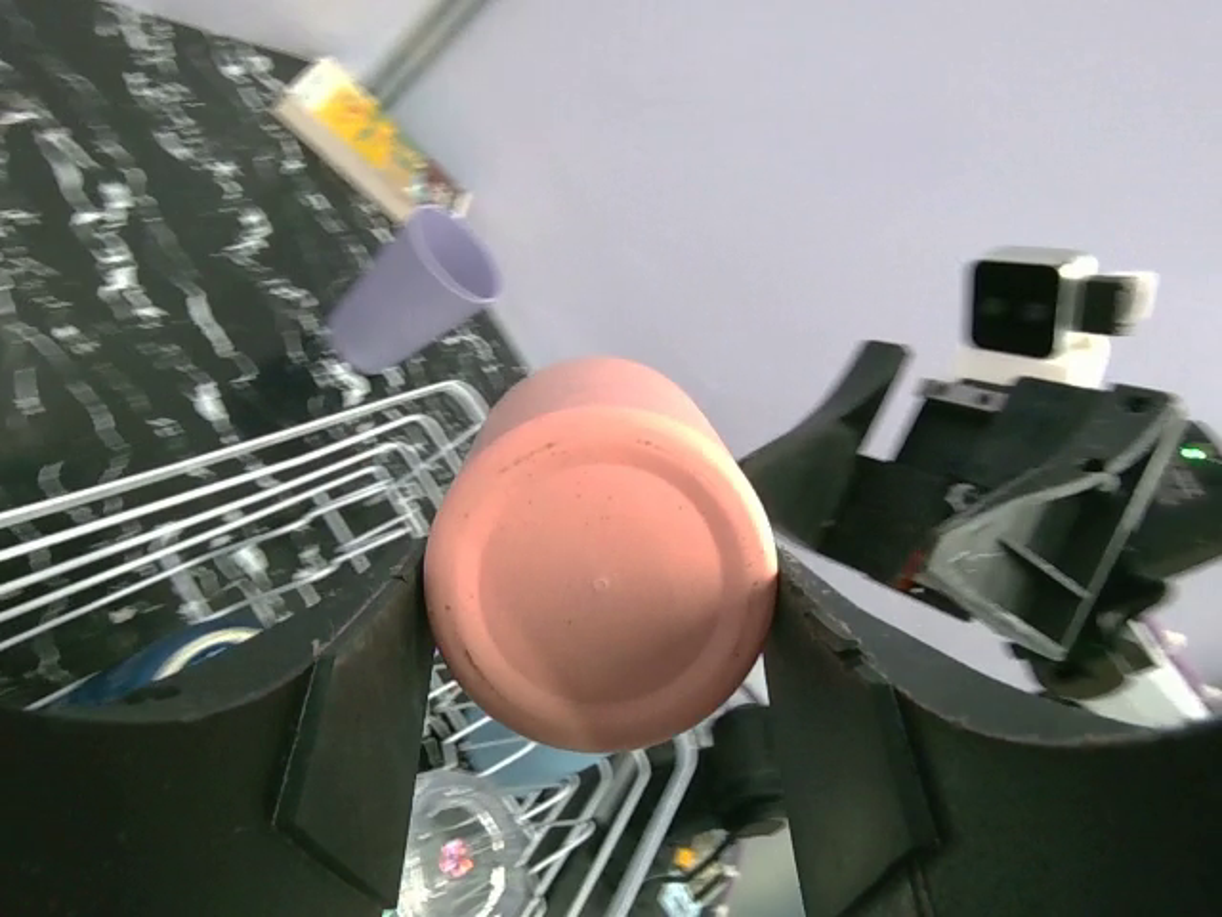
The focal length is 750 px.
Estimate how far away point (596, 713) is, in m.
0.127
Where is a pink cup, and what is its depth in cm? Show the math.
Pixel: (600, 562)
Edge pixels: (456, 481), (760, 646)
Size in the image = sqrt((760 - 456)^2 + (646 - 481)^2) = 346 px
Real size ≈ 5.8 cm
Depth = focal length * real size / size in the image = 750 * 5.8 / 346 = 12.6 cm
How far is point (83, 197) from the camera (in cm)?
47.7
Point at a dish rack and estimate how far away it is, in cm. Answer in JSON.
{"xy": [252, 530], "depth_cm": 45.9}
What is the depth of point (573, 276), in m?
0.859
